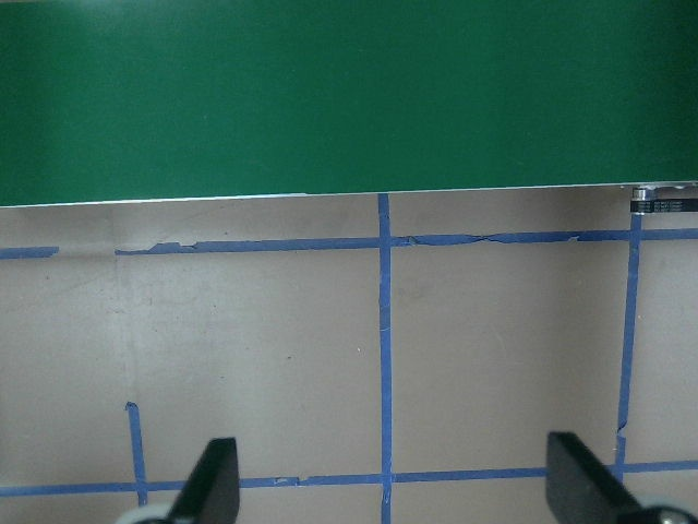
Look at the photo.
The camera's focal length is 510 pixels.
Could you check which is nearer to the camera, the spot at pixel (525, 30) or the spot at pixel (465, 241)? The spot at pixel (525, 30)
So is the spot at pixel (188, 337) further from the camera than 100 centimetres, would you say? No
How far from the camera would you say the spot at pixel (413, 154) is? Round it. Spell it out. Thirty-nine centimetres
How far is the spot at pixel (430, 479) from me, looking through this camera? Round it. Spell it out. Fifty-one centimetres
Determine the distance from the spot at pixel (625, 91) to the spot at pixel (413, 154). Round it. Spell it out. Seventeen centimetres
